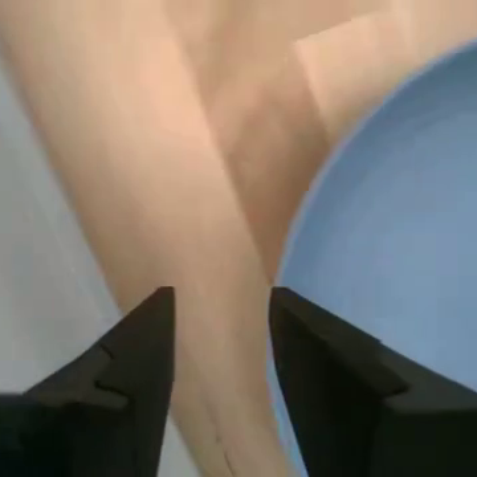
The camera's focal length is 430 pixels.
Prompt: Say whether the arm needs to shift left or right to align with the plate at (447, 252).
A: right B: left
Response: A

Prompt: What's the camera depth reading for the plate at (447, 252)?
A: 70 millimeters B: 114 millimeters C: 187 millimeters
Response: C

